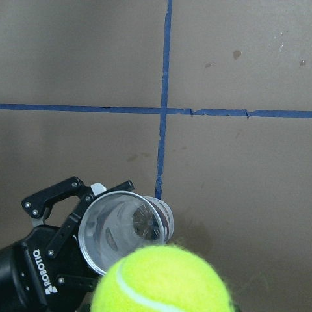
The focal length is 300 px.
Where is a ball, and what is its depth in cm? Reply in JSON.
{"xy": [163, 281], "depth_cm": 14.4}
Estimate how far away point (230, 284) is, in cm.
43.6
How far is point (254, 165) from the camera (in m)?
0.444
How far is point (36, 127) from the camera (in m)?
0.522
